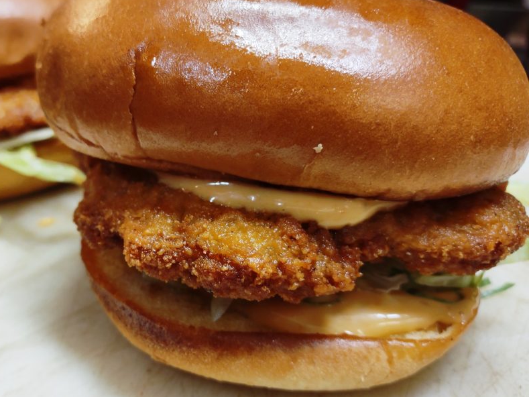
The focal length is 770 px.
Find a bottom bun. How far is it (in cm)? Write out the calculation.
Position in the image: (246, 341)
Edge pixels: (98, 297), (416, 371)
Apparent size = √((416 − 98)² + (371 − 297)²) = 326 px
True size ≈ 8.2 cm
Distance from the camera = focal length × true size / apparent size = 770 × 8.2 / 326 = 19.4 cm
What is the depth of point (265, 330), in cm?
19.4
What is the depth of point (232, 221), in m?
0.187
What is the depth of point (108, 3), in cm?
19.6
